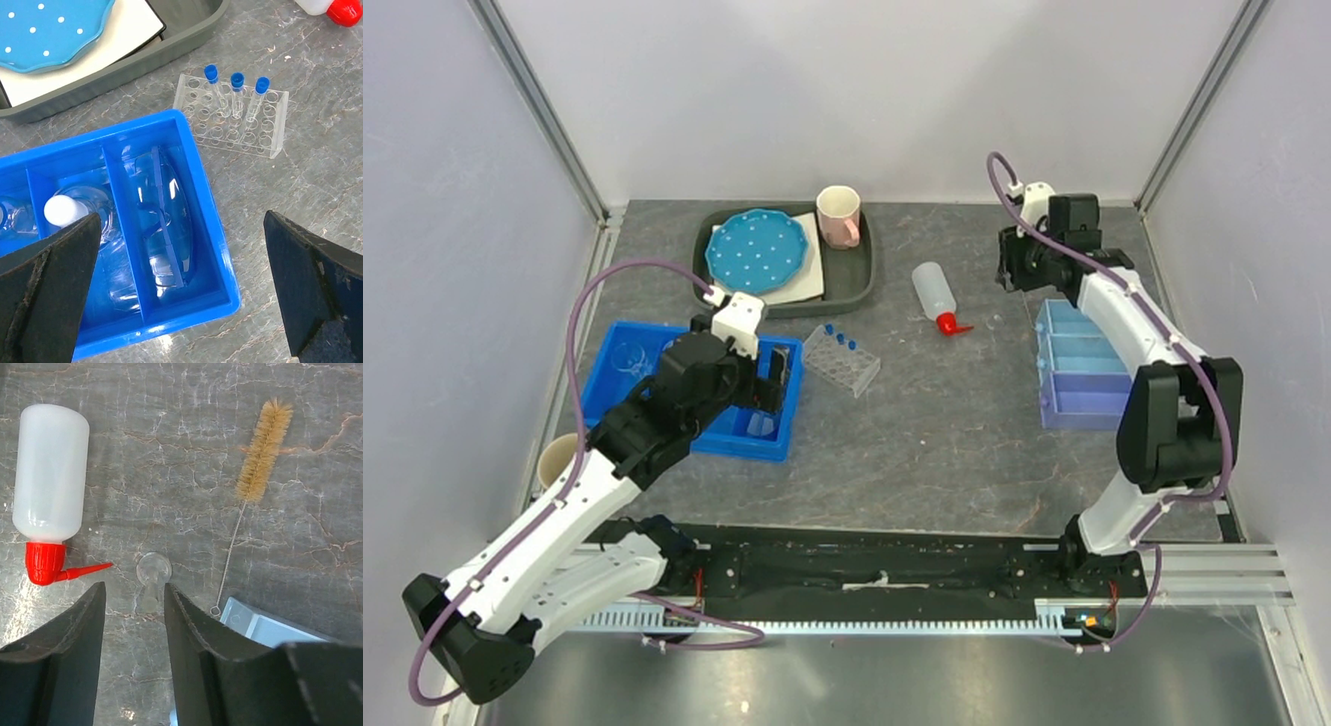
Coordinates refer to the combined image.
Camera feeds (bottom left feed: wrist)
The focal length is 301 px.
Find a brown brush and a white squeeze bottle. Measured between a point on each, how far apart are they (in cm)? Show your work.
Brown brush: pixel (265, 443), depth ≈ 26.3 cm
White squeeze bottle: pixel (50, 478), depth ≈ 24.3 cm
Offset across the image ≈ 18.7 cm
Depth offset = 26.3 - 24.3 = 2.0 cm
Distance = √(offset across the image² + depth offset²) = √(18.7² + 2.0²) = 18.8 cm
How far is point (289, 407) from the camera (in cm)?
26.3
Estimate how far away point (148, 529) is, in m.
0.291
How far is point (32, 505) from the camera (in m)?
0.244
